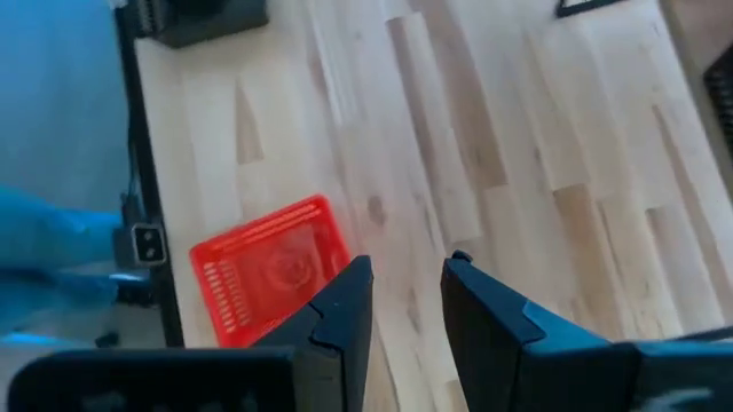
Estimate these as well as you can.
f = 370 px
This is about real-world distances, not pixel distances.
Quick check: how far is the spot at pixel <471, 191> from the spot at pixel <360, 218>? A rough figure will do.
13 centimeters
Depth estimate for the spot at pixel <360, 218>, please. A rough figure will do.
42 centimeters
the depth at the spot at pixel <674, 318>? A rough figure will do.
39 centimeters
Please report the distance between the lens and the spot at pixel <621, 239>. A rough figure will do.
41 centimeters
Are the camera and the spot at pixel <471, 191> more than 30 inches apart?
no
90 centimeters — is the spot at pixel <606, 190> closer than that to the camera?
yes
